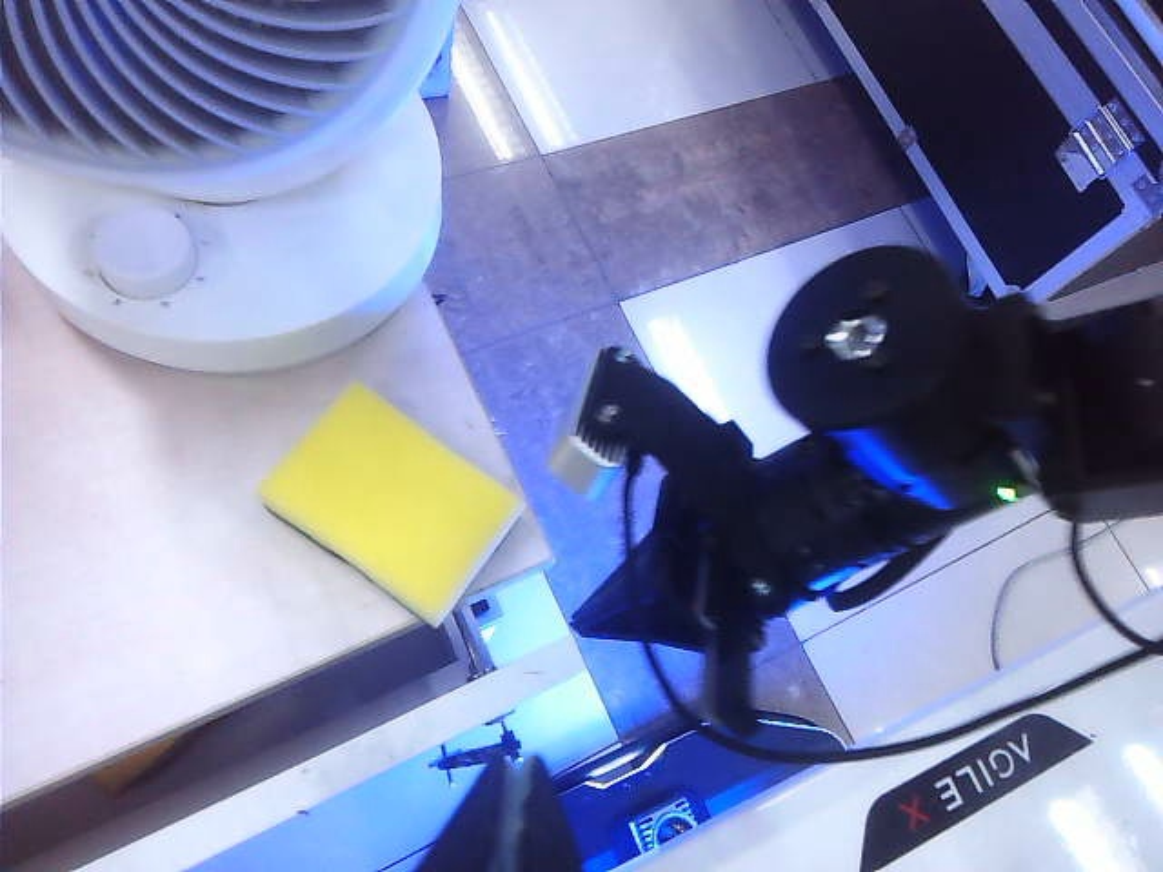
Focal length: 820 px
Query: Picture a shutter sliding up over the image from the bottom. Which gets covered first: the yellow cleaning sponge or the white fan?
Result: The yellow cleaning sponge.
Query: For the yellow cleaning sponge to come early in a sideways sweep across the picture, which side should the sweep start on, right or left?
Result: Left.
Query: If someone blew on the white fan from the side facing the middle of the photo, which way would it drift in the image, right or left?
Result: Left.
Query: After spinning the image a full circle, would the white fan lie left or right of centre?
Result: Left.
